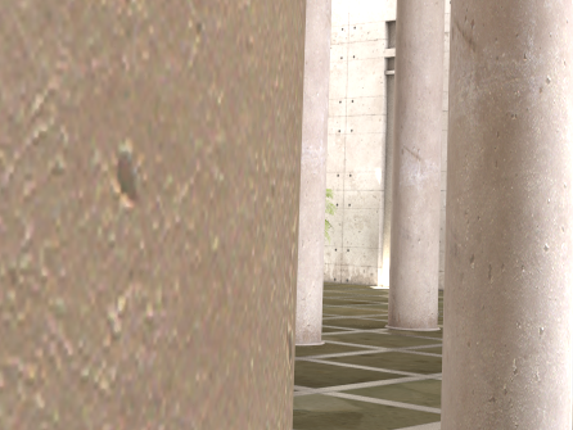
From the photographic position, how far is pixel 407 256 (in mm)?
18308

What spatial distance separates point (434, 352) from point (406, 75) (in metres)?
5.22

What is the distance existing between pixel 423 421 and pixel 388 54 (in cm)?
2268

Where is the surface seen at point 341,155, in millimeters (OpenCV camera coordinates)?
(1556, -1693, 32450)

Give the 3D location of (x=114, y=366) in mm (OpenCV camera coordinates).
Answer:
(-132, 116, 883)

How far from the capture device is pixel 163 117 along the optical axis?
35.8 inches

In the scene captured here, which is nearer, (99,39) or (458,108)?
(99,39)

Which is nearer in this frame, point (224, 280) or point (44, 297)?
point (44, 297)

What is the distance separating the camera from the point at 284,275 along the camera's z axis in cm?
109

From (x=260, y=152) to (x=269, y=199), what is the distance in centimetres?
5

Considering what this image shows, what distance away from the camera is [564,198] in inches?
272

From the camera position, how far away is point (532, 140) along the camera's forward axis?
6.81 meters

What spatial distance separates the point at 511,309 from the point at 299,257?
28.4 feet

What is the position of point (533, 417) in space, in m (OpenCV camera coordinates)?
(1.45, 1.19, 6.80)

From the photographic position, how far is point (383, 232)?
3163 centimetres

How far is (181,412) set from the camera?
36.7 inches

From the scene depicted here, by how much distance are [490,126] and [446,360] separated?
57.8 inches

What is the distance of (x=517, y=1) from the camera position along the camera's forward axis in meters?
6.82

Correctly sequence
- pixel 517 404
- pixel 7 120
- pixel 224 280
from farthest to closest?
pixel 517 404 → pixel 224 280 → pixel 7 120

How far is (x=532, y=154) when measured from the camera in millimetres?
6811

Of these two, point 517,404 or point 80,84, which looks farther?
point 517,404

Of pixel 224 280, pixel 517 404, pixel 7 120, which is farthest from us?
pixel 517 404

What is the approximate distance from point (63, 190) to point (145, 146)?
8cm
